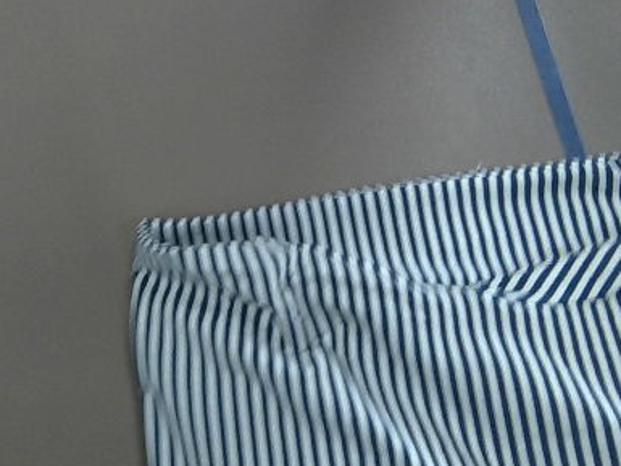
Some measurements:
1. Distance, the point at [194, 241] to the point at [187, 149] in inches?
1.9
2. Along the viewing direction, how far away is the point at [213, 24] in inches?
15.1
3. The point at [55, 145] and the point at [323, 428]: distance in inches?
7.3
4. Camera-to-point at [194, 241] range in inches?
14.0
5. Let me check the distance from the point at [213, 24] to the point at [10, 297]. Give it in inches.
6.7
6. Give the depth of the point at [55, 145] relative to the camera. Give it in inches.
14.3
